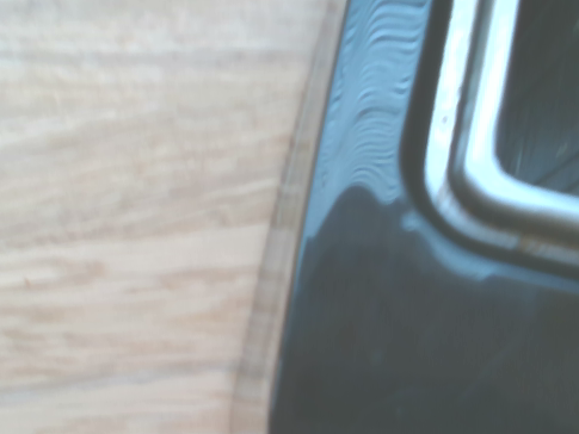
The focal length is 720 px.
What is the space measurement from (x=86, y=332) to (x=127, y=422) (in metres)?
0.03

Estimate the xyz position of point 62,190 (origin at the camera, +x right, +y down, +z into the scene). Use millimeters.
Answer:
(-75, -9, 235)

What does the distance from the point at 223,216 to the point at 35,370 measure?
76 millimetres

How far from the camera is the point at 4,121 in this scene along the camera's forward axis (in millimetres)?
240

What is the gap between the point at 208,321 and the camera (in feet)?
0.75

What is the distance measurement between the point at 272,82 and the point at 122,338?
0.10m

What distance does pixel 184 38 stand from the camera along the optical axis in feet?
0.83

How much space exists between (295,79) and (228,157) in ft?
0.12

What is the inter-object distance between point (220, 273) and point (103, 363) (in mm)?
46

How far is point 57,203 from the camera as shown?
234 mm

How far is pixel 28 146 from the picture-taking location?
23.8 centimetres

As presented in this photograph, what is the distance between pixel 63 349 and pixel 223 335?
0.163 ft

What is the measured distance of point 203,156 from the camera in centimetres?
24.3

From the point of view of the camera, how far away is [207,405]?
0.22m

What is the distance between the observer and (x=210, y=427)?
0.22 m

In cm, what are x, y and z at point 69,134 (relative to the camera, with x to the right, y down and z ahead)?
(-7.4, -2.8, 24.1)

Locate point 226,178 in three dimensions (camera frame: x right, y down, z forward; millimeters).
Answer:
(-21, -13, 242)

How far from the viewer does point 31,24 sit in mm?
249
